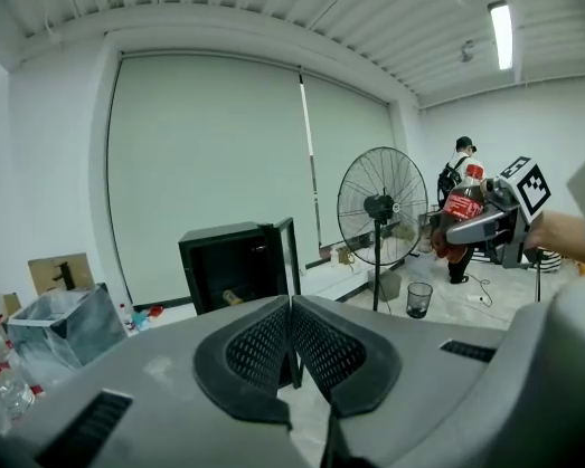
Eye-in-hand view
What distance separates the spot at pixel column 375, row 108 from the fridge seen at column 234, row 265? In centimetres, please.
Best guess: 275.0 centimetres.
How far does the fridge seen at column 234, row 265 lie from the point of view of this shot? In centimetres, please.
It's roughly 95.5 centimetres from the lens.
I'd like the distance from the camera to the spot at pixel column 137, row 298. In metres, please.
Depth: 0.979 metres.
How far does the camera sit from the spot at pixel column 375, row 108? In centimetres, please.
Maybe 196.3 centimetres.
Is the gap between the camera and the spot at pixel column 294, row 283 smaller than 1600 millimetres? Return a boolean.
true
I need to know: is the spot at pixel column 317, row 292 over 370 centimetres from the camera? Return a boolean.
false
